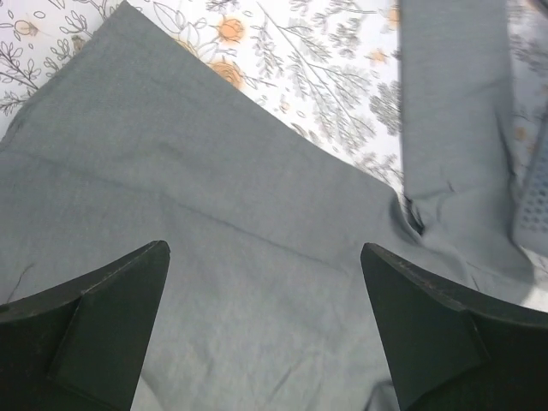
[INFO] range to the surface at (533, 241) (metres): 0.376
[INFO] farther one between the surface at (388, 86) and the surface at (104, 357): surface at (388, 86)
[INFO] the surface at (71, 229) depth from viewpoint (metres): 0.243
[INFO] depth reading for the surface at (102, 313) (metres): 0.092
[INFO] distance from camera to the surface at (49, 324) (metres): 0.069
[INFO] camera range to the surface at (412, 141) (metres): 0.345
